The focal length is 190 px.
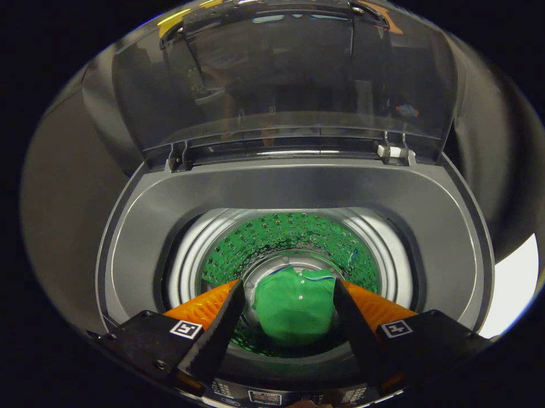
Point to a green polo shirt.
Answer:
(293, 309)

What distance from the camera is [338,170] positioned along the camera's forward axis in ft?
0.50

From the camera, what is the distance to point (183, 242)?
0.21 meters

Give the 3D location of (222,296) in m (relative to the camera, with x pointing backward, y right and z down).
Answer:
(-0.118, -0.039, 0.077)

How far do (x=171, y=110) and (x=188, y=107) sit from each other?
0.02 meters

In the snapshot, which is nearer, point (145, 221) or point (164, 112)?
point (164, 112)

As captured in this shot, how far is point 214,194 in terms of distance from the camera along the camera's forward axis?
0.20 m

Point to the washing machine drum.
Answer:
(288,238)

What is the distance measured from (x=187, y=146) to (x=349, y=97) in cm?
17.5

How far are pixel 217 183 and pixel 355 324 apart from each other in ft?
0.58

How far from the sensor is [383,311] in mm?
79

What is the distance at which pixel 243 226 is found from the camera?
20.8 cm

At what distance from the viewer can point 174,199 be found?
0.647ft

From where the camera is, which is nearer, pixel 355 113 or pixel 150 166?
pixel 355 113

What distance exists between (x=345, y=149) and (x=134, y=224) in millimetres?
249

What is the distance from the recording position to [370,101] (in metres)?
0.13

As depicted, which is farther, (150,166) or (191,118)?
(150,166)

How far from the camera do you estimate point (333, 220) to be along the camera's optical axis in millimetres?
193

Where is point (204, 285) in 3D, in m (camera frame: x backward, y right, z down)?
(-0.185, -0.081, 0.105)
